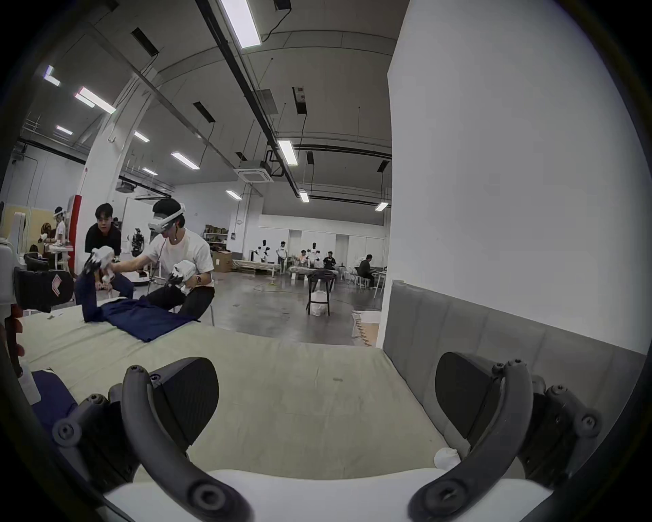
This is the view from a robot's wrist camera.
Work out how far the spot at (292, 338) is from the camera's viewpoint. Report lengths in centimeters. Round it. 211 cm
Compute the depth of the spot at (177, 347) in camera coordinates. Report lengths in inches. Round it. 25 in
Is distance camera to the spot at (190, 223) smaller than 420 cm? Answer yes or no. No
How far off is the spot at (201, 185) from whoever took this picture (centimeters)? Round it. 891 cm
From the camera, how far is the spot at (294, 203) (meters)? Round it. 8.90 m
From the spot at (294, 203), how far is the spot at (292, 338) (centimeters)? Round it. 780 cm
